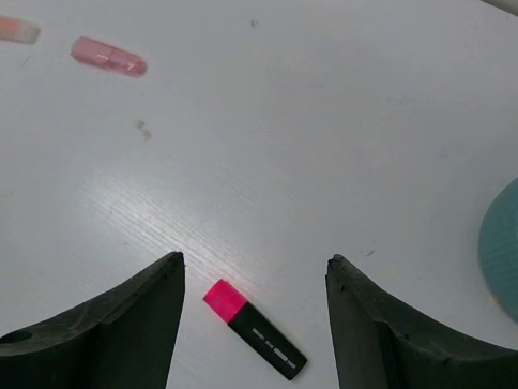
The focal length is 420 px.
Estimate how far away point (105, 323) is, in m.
0.085
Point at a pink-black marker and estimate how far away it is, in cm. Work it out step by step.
Location: (224, 298)
Edges: (212, 288), (299, 372)
Size in the image = √((299 - 212)² + (372 - 288)²) = 121 px
True size ≈ 10.4 cm
Distance from the camera = focal length × true size / size in the image = 420 × 10.4 / 121 = 36.1 cm
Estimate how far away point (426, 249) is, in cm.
38.1
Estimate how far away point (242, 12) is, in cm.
46.6
